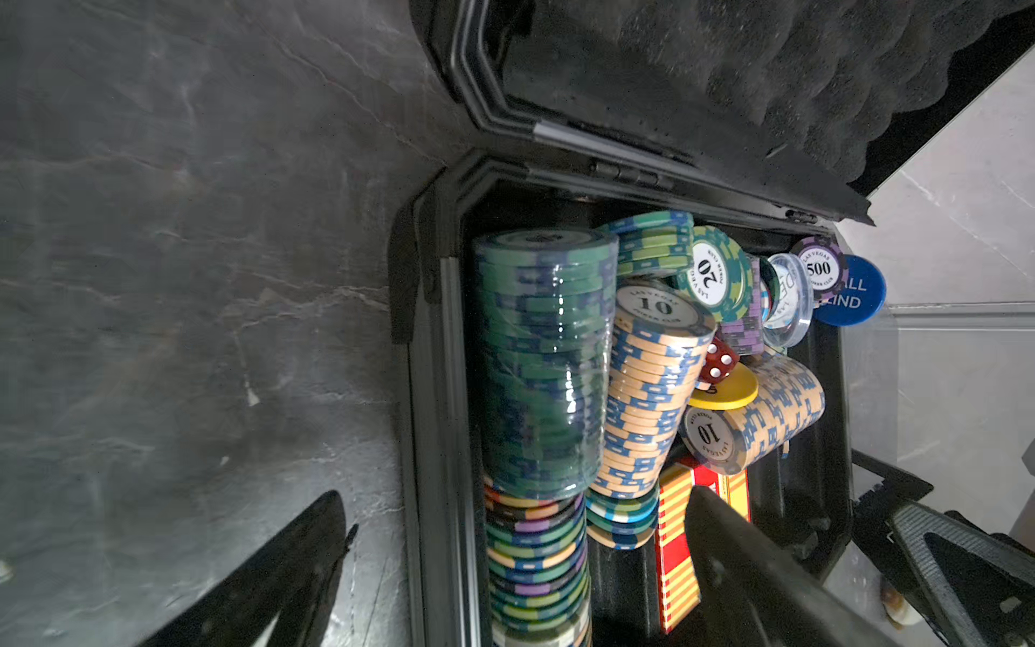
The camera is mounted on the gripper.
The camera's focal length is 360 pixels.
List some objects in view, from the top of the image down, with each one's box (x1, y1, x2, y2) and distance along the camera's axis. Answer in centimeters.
1. green poker chip: [597, 211, 693, 235]; 11.9 cm
2. green poker chip stack: [598, 211, 693, 278]; 11.8 cm
3. green poker chip: [675, 226, 752, 323]; 15.7 cm
4. green poker chip: [619, 227, 693, 259]; 12.0 cm
5. blue poker chip stack: [474, 228, 618, 501]; 8.3 cm
6. green poker chip: [474, 228, 618, 267]; 8.2 cm
7. purple poker chip: [791, 236, 848, 304]; 23.5 cm
8. blue plastic disc: [814, 255, 887, 327]; 24.5 cm
9. green poker chip: [617, 255, 693, 277]; 12.0 cm
10. green poker chip: [478, 258, 616, 285]; 8.6 cm
11. green poker chip: [481, 275, 614, 297]; 8.6 cm
12. green poker chip: [478, 285, 616, 313]; 8.9 cm
13. red die: [699, 338, 740, 384]; 16.8 cm
14. yellow plastic disc: [688, 363, 758, 410]; 17.2 cm
15. green poker chip: [585, 485, 659, 514]; 13.5 cm
16. green poker chip: [487, 526, 583, 560]; 10.7 cm
17. green poker chip: [489, 568, 589, 621]; 10.8 cm

